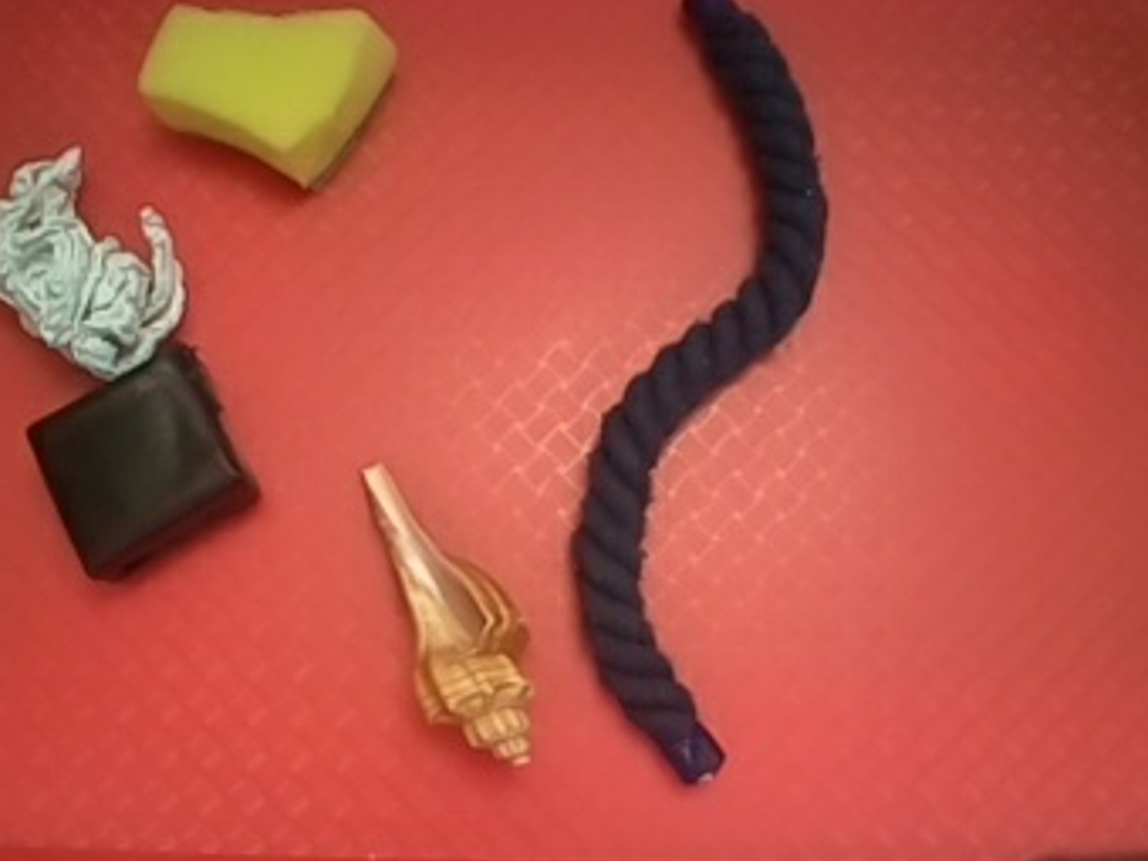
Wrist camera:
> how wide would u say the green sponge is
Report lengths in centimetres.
3.7
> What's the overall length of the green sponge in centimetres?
5.8
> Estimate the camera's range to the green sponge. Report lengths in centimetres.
28.3
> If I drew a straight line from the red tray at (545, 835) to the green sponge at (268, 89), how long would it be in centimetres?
20.6
